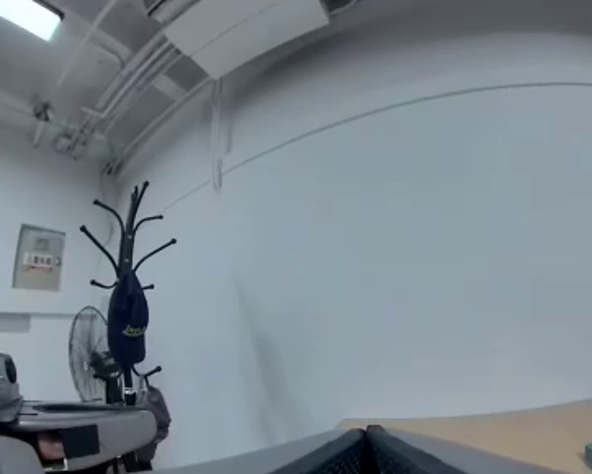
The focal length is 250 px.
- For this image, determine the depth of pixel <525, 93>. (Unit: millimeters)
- Maybe 859 millimeters.
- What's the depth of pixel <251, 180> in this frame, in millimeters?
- That's 1578 millimeters.
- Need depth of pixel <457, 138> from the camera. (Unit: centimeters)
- Roughly 97.4 centimeters.
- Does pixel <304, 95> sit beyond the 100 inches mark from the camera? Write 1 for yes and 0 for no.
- 0
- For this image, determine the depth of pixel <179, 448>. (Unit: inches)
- It's roughly 57.0 inches from the lens.
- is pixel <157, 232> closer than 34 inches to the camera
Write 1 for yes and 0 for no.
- 0
